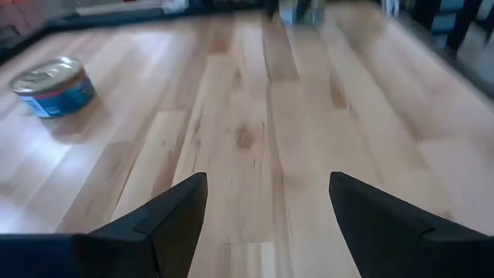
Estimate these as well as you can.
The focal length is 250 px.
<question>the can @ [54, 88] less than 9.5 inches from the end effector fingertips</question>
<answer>Nope</answer>
